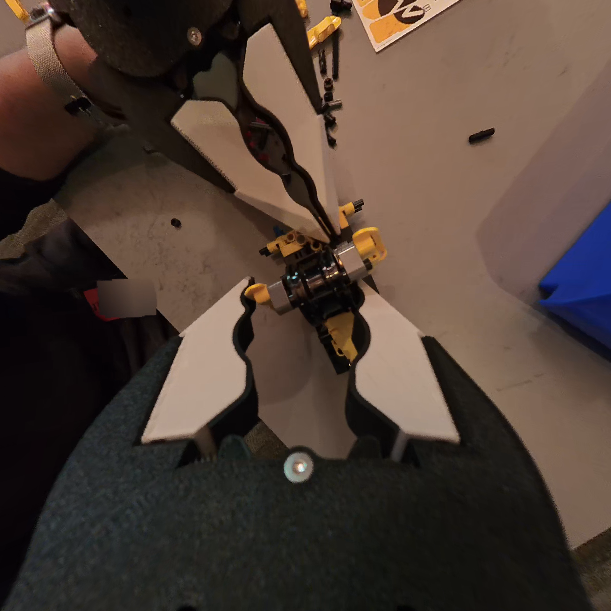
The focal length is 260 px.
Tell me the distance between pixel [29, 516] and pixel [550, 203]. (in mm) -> Approximately 551mm.
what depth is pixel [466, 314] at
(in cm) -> Looks like 21.3cm.
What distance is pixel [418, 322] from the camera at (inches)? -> Depth: 8.6in.
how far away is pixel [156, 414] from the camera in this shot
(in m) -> I'd estimate 0.066m.
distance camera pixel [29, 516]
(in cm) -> The camera is 25.7cm from pixel [29, 516].
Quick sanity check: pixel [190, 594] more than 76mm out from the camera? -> No.
